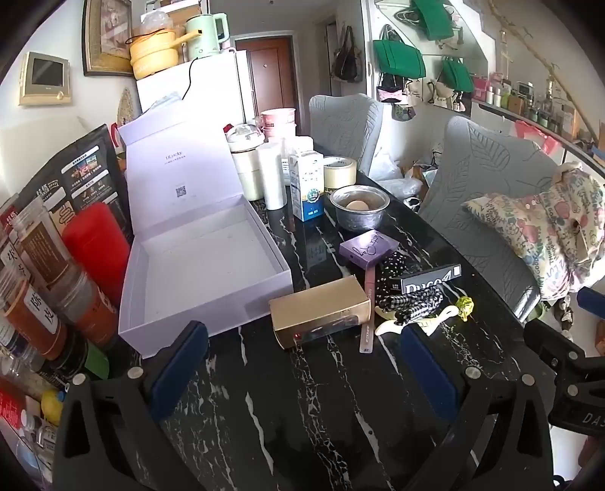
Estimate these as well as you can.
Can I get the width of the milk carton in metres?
Roughly 0.058 m.
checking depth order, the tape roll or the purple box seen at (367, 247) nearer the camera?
The closer one is the purple box.
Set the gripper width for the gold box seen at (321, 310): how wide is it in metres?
Approximately 0.054 m.
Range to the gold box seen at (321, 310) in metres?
0.228 m.
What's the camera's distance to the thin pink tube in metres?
Somewhere near 0.230 m.
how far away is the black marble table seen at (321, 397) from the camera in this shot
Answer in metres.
The depth is 0.199 m.
